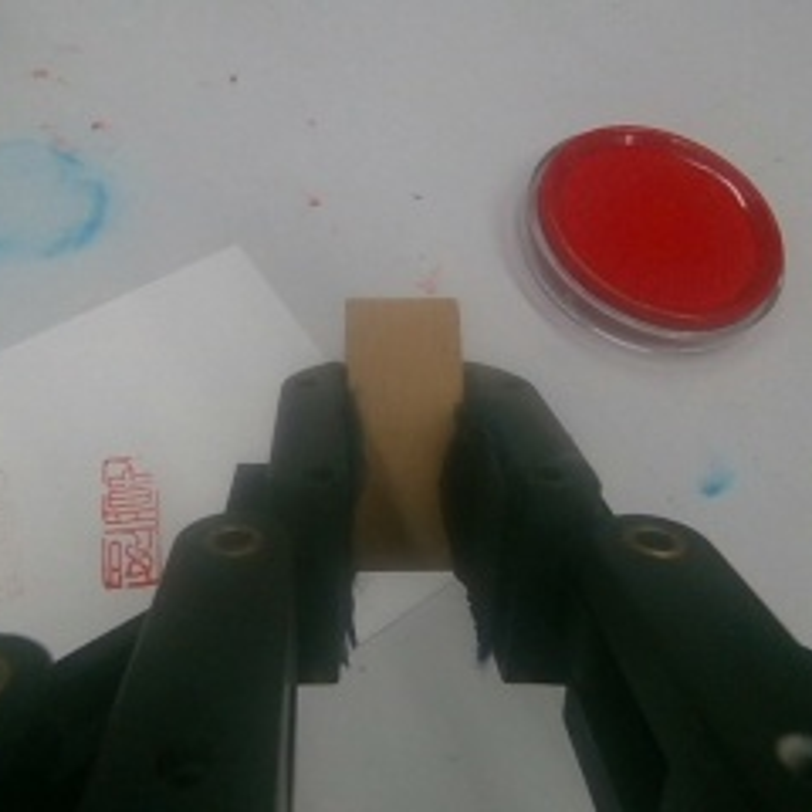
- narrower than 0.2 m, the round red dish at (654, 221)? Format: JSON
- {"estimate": true}
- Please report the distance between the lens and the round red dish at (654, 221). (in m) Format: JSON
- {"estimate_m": 0.220}
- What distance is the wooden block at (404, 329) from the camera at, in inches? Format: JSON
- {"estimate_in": 4.4}
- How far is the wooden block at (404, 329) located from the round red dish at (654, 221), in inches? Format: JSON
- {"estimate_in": 5.7}
